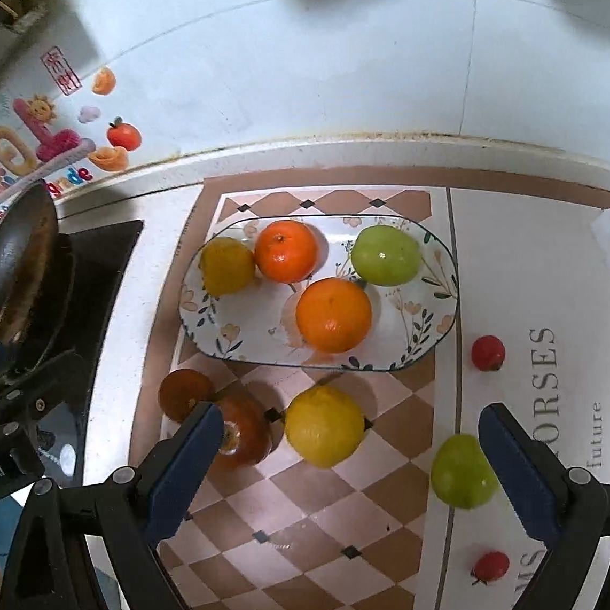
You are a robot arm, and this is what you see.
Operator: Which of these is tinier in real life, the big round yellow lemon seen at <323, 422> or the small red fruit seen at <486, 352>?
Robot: the small red fruit
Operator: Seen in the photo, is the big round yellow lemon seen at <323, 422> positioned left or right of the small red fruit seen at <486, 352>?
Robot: left
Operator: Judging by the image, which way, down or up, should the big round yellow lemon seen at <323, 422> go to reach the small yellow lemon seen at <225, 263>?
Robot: up
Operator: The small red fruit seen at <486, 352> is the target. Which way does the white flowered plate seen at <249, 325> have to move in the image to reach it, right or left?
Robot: right
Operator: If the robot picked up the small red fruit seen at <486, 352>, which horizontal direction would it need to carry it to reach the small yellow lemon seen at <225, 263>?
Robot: left
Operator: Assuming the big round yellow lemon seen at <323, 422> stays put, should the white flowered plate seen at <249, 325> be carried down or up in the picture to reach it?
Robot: down
